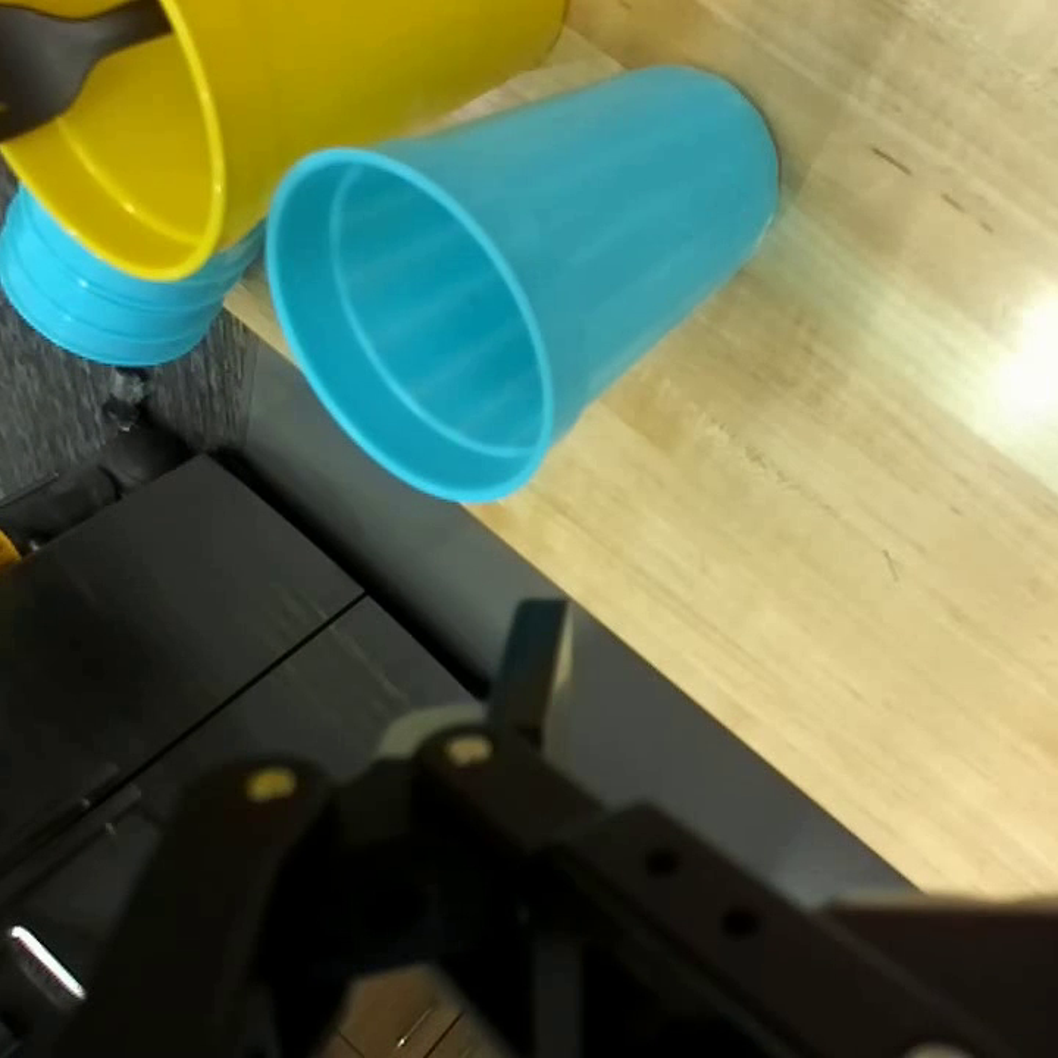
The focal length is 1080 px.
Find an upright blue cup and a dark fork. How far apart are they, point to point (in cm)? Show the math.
Upright blue cup: pixel (626, 219), depth ≈ 21.8 cm
Dark fork: pixel (8, 83), depth ≈ 23.5 cm
Offset in the image plane ≈ 14.0 cm
Depth offset = 23.5 − 21.8 = 1.7 cm
Total distance = √(offset in the image plane² + depth offset²) = √(14.0² + 1.7²) = 14.1 cm
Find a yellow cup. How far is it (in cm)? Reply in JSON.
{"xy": [378, 74], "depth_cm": 23.6}
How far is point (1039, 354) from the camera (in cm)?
27.0
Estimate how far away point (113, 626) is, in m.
2.06
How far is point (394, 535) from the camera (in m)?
2.34
